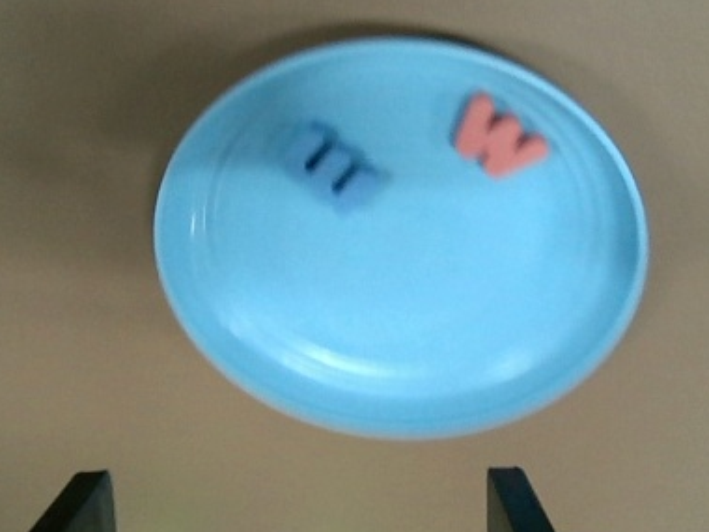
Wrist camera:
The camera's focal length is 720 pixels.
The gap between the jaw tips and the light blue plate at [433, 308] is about 6.8 inches.
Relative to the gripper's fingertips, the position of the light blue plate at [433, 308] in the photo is higher.
